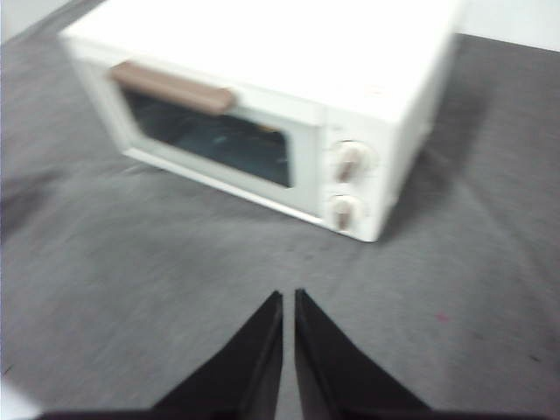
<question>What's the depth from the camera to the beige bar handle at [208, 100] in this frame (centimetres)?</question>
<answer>The depth is 35.0 cm.</answer>
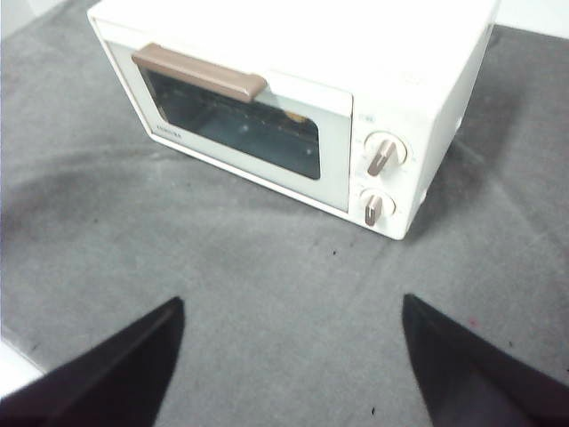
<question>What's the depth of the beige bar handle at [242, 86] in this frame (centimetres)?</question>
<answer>The depth is 34.4 cm.</answer>
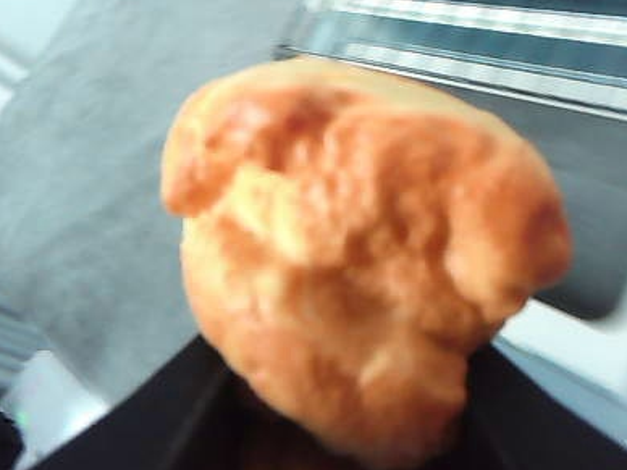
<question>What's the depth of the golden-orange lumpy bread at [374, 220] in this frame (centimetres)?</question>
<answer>The depth is 7.9 cm.</answer>
